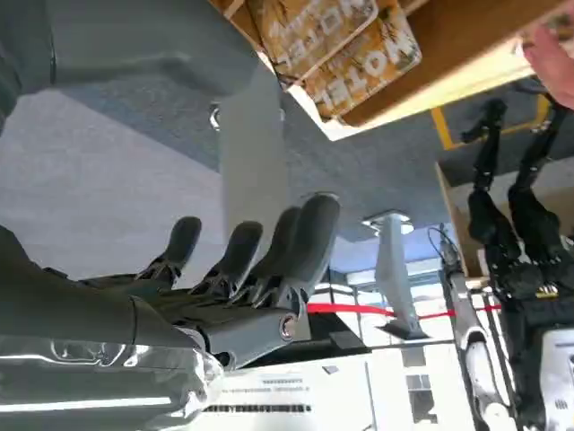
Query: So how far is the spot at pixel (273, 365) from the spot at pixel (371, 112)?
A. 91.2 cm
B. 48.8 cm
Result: A
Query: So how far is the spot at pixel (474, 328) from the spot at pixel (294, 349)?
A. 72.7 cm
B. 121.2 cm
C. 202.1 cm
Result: B
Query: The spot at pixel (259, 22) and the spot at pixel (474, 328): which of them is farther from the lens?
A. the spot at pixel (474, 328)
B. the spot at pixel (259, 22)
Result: A
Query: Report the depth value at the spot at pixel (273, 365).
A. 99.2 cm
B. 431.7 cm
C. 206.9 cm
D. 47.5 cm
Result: A
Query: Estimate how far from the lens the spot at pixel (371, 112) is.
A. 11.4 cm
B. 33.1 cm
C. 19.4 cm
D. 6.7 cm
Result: C
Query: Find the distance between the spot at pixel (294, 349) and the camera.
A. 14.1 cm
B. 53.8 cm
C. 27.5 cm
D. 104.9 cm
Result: D
